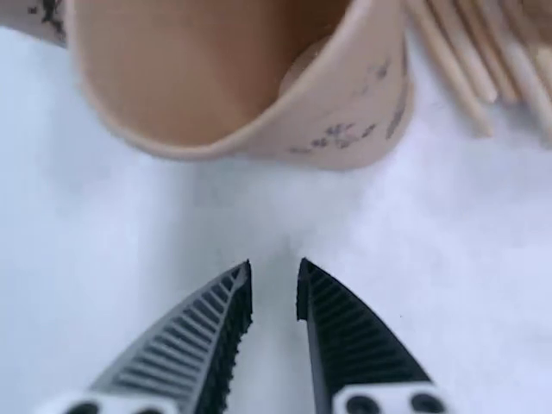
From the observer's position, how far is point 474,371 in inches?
4.62

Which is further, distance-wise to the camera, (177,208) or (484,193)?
(177,208)

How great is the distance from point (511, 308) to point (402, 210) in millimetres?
43

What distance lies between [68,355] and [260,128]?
0.198 m

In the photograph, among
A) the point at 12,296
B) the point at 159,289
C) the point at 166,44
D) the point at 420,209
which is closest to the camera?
the point at 166,44

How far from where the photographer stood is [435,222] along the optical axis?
0.419 ft

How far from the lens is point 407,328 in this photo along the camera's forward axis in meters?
0.128

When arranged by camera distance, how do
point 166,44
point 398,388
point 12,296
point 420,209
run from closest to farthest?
point 398,388, point 166,44, point 420,209, point 12,296

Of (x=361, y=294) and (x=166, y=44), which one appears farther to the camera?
(x=361, y=294)

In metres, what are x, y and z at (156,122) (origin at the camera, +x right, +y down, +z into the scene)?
(-0.027, -0.019, 0.088)

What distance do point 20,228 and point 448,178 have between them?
238 millimetres

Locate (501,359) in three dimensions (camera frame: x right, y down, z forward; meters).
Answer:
(0.066, 0.044, 0.115)

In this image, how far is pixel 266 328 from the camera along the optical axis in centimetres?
15.2

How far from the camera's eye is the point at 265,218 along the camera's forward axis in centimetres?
15.8

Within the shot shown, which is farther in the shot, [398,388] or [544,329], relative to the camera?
[544,329]

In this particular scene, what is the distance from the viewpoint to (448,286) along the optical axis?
12.4cm

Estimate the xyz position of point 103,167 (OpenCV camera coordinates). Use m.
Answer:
(-0.092, -0.021, 0.208)

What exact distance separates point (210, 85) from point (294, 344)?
0.096 metres

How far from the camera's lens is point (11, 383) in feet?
0.732

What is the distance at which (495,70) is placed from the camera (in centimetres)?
12.4

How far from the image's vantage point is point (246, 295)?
0.122 m

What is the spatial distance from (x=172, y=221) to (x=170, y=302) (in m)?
0.037

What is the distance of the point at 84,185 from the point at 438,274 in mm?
183
